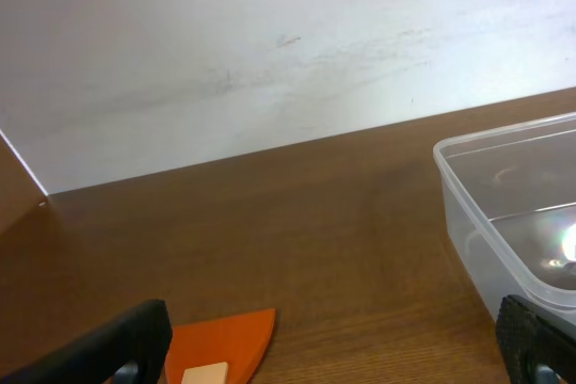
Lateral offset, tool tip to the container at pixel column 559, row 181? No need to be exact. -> right by 0.22 meters
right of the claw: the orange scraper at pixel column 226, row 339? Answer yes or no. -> no
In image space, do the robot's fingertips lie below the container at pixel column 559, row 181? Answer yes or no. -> yes
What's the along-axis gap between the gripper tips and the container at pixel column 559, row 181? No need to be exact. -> 0.24 meters
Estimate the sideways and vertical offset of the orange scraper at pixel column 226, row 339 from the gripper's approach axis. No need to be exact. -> left by 0.09 meters; down by 0.16 meters
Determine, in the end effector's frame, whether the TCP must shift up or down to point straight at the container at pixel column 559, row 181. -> down
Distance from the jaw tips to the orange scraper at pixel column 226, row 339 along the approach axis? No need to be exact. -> 0.13 meters
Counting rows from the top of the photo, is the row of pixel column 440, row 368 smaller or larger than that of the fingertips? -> larger
